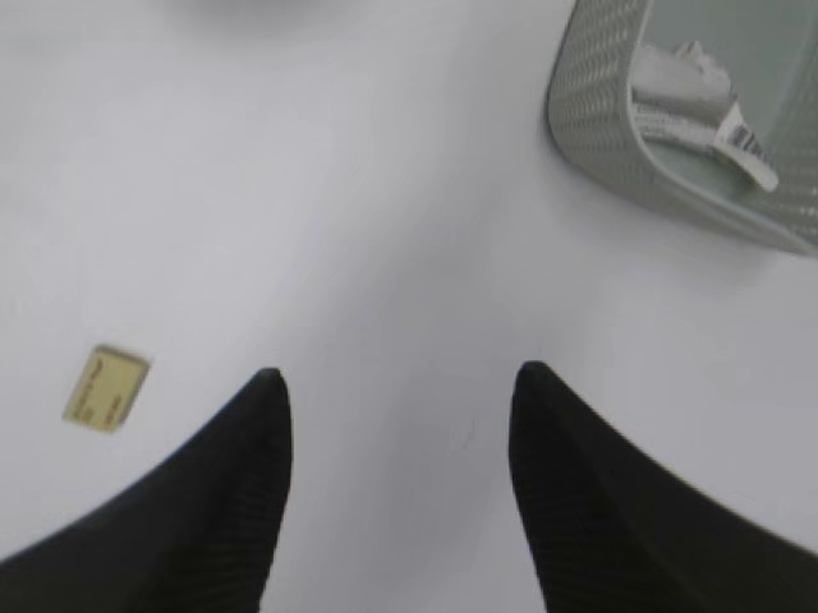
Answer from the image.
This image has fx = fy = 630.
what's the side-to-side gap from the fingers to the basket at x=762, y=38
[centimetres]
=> The left/right displacement of the basket at x=762, y=38 relative to the tool tip is 18.4 centimetres to the right.
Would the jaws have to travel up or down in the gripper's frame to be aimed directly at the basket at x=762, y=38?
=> For pointing at the basket at x=762, y=38, the required vertical shift in the gripper's frame is up.
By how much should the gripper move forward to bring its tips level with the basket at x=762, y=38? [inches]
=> For the fingertips to be even with the basket at x=762, y=38, the arm must advance 9.3 inches.
